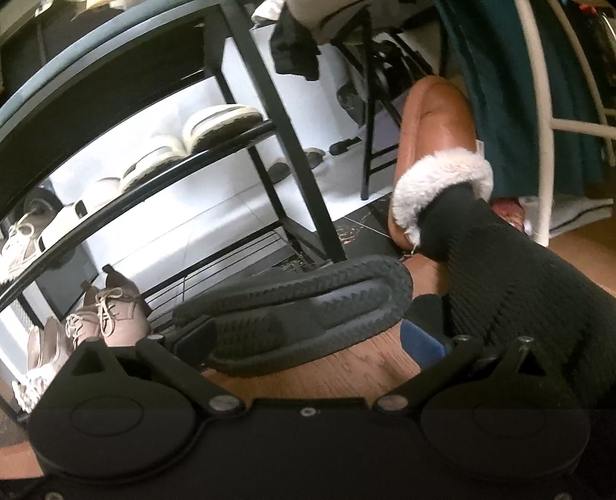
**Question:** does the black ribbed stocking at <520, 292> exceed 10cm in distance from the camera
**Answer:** Yes

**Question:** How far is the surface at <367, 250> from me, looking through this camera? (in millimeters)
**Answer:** About 490mm

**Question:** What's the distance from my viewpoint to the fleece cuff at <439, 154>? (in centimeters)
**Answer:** About 31.6cm

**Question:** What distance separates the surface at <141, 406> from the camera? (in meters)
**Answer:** About 0.045m

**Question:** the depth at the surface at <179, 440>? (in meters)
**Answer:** About 0.040m

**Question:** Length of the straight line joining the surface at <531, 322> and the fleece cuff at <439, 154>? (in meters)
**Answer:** About 0.237m

